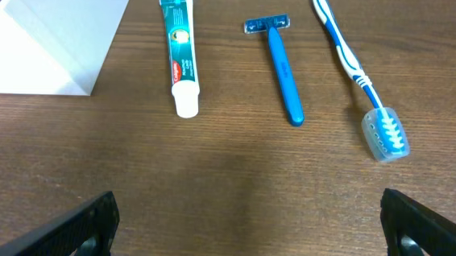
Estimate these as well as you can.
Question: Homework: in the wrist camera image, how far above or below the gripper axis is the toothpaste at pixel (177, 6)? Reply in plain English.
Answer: Seen from the wrist camera, the toothpaste sits off the gripper axis vertically, at 57 millimeters up.

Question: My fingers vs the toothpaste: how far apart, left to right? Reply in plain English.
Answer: The lateral offset of the toothpaste from the gripper fingertips is 67 millimeters left.

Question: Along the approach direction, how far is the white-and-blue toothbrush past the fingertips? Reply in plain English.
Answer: Only counting the approach direction, the white-and-blue toothbrush is forward of the fingertip plane by 81 millimeters.

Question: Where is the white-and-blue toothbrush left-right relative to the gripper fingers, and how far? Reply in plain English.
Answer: Measured left/right from the fingertips, the white-and-blue toothbrush sits 94 millimeters right.

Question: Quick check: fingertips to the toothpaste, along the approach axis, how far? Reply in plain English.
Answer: Measured along the approach axis, the fingertips are short of the toothpaste by 209 millimeters.

